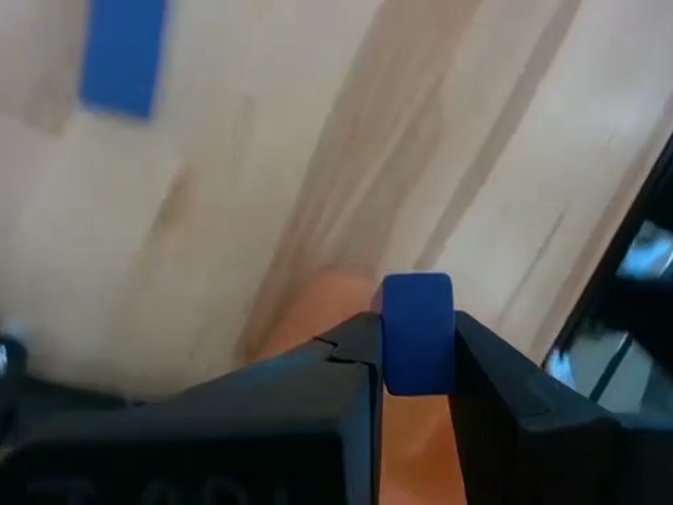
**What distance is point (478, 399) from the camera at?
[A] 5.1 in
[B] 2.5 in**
[B] 2.5 in

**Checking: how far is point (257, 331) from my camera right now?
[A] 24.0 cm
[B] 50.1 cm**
[A] 24.0 cm

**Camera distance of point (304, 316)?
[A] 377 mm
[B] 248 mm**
[B] 248 mm

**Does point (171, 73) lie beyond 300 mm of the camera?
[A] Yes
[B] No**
[B] No

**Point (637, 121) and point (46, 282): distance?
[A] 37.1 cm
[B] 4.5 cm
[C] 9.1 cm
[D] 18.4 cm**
[A] 37.1 cm

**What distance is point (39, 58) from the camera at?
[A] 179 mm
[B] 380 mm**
[A] 179 mm

